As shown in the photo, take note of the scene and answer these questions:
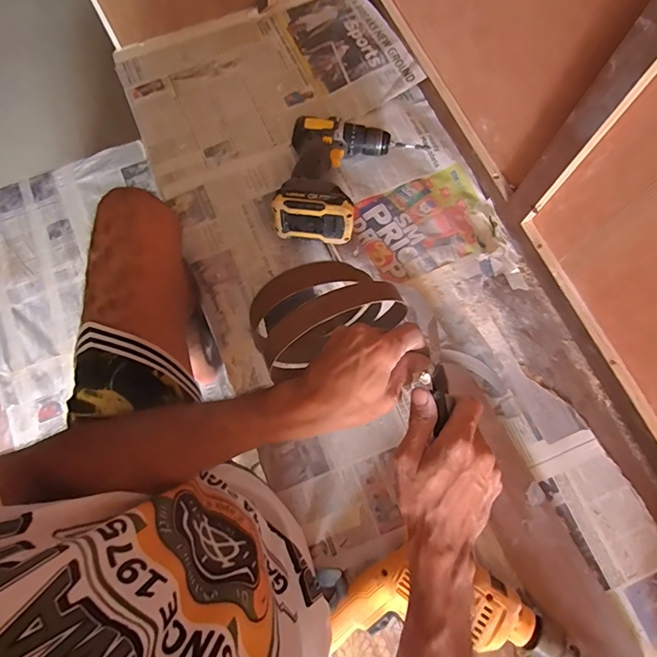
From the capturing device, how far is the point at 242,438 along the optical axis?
1.166 feet

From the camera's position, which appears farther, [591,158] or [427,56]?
[427,56]

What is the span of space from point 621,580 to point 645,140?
1.744 feet

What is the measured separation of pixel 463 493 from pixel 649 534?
397mm

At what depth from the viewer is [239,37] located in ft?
2.64

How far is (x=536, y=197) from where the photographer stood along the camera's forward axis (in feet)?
1.92

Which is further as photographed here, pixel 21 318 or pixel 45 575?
pixel 21 318

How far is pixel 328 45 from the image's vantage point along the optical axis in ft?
2.60

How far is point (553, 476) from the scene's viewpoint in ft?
1.89

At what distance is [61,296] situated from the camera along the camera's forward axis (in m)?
0.96

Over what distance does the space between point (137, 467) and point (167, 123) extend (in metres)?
0.65

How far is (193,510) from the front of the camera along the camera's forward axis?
1.133 feet

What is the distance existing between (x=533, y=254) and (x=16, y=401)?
3.465 feet

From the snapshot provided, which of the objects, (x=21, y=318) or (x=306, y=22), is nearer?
(x=306, y=22)

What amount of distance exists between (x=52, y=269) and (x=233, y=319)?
0.59 meters

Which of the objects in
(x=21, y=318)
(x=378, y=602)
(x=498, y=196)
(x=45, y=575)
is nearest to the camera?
(x=45, y=575)

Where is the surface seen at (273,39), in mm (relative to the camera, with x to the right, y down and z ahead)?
(-106, -552, 805)

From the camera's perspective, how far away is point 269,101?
75.8cm

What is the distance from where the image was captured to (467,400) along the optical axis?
38.6cm

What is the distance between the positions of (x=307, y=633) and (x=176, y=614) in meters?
0.18

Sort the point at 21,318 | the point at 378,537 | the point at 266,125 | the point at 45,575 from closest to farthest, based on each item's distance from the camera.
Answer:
1. the point at 45,575
2. the point at 378,537
3. the point at 266,125
4. the point at 21,318

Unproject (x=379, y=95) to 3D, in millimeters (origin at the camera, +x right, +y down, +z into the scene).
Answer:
(91, -414, 748)

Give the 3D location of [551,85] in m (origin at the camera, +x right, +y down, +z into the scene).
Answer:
(0.275, -0.300, 0.519)
